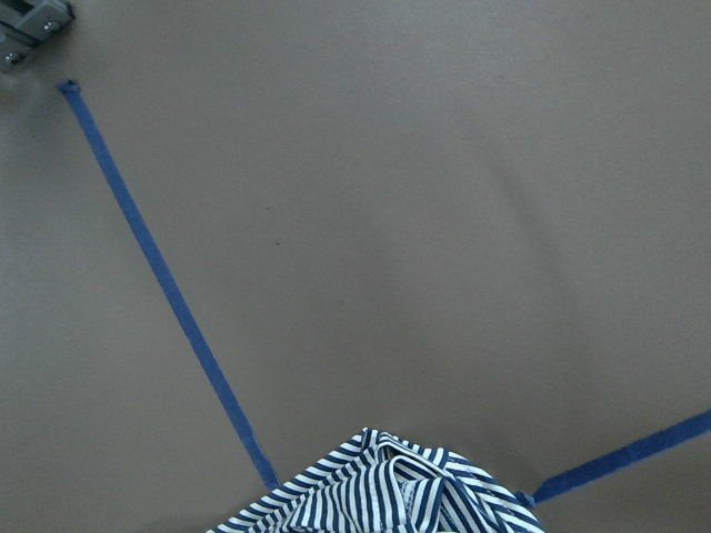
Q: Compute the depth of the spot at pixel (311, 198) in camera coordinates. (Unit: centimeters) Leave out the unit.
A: 29.5
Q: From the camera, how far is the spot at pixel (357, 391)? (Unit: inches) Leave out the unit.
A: 11.5
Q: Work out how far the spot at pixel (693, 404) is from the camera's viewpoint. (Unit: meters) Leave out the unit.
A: 0.255
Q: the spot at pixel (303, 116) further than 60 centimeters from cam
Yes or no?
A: No
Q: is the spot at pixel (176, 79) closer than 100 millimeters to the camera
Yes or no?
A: No
